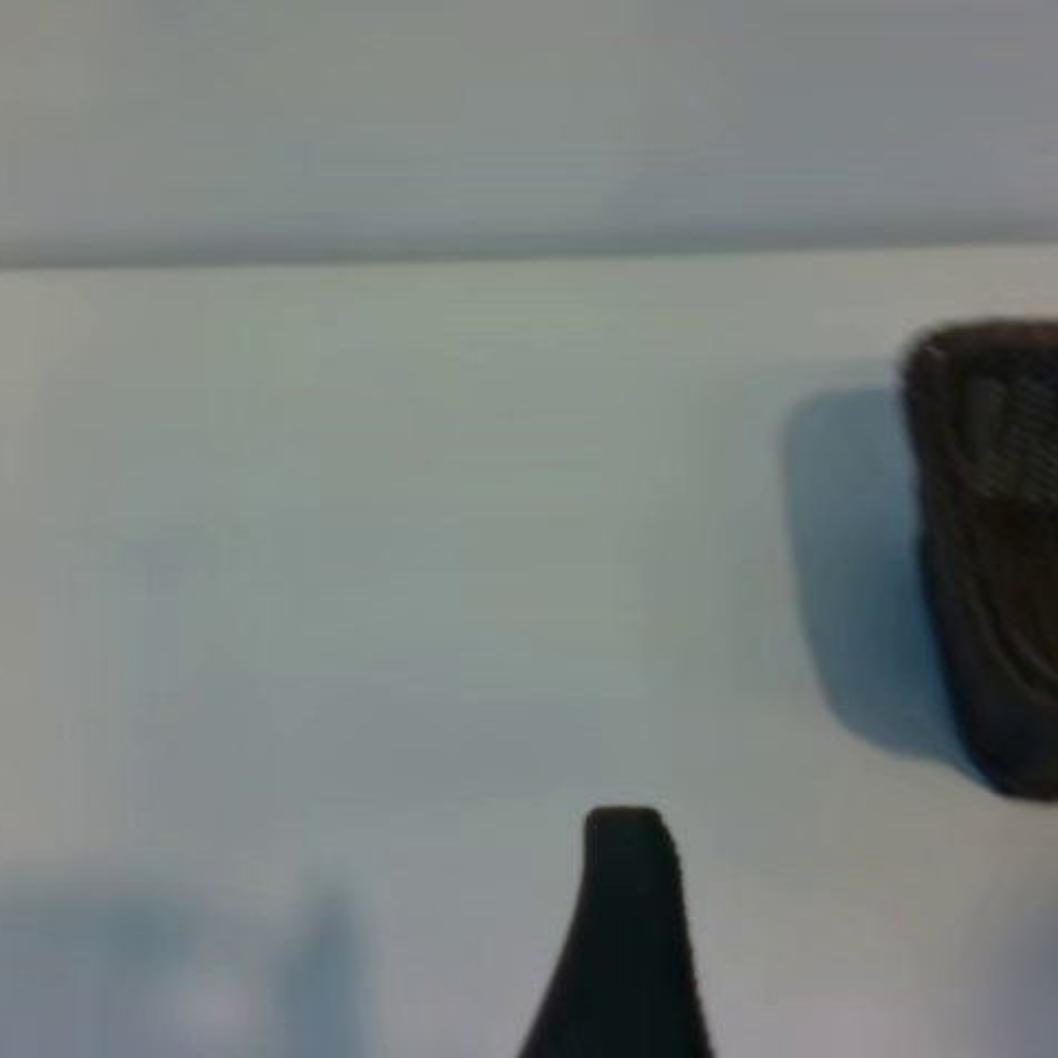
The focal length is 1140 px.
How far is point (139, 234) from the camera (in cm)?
62.5
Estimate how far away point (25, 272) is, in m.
0.61
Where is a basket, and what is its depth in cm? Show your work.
Location: (1056, 554)
Edge pixels: (1033, 322), (1033, 799)
Size in the image = 799 - 322 = 477 px
Real size ~ 19.8 cm
Depth = focal length * real size / size in the image = 1140 * 19.8 / 477 = 47.3 cm
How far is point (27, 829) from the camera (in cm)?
43.0
